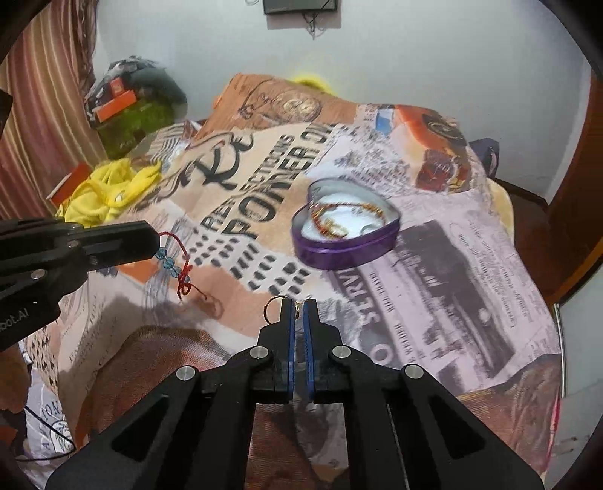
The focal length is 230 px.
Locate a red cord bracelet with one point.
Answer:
(181, 264)

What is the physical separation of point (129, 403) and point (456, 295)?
267mm

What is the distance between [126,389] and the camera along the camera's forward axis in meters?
0.11

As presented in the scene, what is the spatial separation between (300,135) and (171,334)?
0.33 metres

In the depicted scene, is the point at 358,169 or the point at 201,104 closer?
the point at 358,169

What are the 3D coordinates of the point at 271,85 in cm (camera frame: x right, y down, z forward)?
(-6.4, -45.4, 52.9)

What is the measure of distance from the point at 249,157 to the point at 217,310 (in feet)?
0.78

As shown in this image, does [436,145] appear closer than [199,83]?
Yes

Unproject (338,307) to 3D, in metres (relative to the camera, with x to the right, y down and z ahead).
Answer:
(0.033, 0.044, 0.170)

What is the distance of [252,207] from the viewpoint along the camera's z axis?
0.25 m

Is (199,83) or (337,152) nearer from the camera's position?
(337,152)

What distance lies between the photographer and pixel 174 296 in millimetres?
159

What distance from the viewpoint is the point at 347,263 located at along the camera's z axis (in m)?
0.20

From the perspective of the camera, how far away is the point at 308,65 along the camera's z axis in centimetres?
102.6

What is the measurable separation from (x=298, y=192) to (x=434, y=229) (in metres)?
0.16

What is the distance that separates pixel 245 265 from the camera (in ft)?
0.67

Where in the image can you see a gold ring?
[273,309]

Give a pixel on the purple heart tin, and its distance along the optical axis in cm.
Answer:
[347,248], 18.4 cm

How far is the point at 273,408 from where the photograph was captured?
12.0 cm

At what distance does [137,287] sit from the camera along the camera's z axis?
15.5cm
